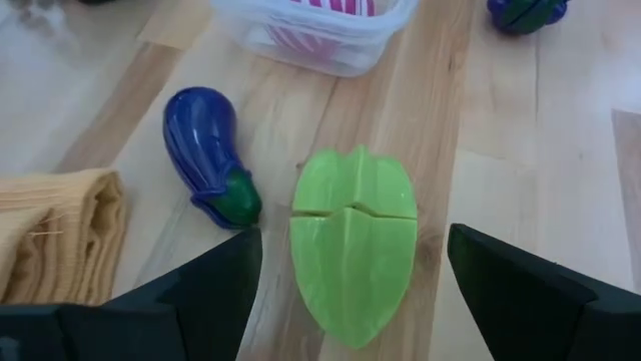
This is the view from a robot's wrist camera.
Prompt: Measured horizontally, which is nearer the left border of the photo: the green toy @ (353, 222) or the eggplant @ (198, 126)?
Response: the eggplant

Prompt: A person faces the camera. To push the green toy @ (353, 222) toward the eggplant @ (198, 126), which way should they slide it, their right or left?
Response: right

